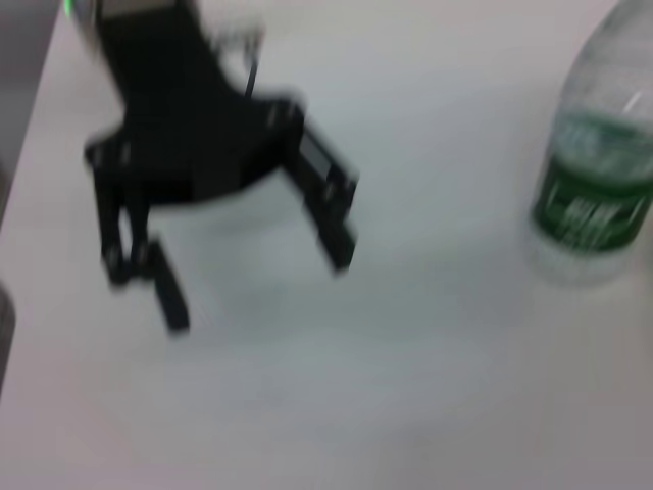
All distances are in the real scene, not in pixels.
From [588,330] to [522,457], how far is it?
0.087 meters

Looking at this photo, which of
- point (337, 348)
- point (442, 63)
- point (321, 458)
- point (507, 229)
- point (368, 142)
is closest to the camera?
point (321, 458)

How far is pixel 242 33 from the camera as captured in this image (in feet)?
1.866

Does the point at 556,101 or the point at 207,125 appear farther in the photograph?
the point at 556,101

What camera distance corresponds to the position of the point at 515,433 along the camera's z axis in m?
0.308

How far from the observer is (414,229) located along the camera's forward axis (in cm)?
40.2

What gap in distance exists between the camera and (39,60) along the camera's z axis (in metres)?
0.755

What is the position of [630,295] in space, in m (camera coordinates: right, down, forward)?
(0.170, 0.028, 0.357)

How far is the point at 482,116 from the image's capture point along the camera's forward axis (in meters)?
0.471

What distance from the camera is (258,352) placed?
0.348 meters

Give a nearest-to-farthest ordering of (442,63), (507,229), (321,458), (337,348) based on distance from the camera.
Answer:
(321,458) → (337,348) → (507,229) → (442,63)

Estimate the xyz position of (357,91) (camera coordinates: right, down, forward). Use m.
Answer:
(0.020, -0.126, 0.503)

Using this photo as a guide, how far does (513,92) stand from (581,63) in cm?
21.1

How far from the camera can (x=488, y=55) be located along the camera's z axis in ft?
1.716

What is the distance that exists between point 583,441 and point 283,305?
0.175m

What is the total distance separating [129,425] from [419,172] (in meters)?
0.249

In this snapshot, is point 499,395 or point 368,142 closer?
point 499,395

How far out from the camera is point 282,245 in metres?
0.400

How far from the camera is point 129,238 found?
0.412 metres

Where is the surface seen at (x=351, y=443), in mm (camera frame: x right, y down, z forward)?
(9, 98, 310)

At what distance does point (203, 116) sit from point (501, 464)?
0.698 feet

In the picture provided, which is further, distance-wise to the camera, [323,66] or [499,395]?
[323,66]

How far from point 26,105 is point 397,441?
0.707 metres
